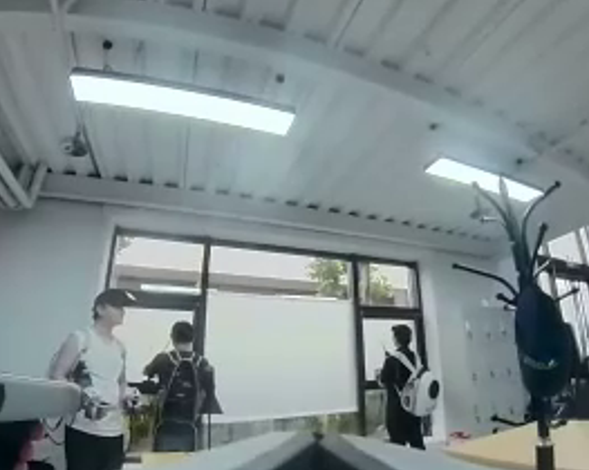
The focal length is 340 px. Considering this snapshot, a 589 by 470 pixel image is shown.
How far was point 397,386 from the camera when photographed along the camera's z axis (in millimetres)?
2916

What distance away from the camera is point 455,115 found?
1919 mm

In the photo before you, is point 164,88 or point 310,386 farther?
point 310,386

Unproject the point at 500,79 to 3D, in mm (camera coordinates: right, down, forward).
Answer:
(1271, -1012, 1833)

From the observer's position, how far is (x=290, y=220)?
3.398 meters

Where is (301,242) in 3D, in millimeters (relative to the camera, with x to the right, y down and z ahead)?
(70, 83, 3598)

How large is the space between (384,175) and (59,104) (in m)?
2.622

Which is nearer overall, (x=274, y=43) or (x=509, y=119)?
(x=274, y=43)

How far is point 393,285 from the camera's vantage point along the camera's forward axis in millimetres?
3982

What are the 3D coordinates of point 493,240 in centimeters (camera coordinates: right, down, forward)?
(277.7, 4.0, 426.6)

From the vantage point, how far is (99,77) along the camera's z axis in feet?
4.864

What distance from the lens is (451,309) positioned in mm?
3444

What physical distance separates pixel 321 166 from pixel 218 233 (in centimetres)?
125.8

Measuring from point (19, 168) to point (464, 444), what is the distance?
4.017 meters

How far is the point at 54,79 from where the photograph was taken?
74.27 inches

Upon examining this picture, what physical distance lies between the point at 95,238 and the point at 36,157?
34.76 inches

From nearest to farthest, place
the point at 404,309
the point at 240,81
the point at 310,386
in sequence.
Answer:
the point at 240,81 → the point at 310,386 → the point at 404,309

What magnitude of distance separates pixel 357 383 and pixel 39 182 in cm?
368.7

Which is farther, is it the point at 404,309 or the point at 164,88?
the point at 404,309

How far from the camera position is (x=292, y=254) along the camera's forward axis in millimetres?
3744

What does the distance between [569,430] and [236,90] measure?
2.843 metres

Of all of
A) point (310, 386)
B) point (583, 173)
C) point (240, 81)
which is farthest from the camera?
point (310, 386)

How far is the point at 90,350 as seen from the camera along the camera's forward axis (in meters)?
1.706
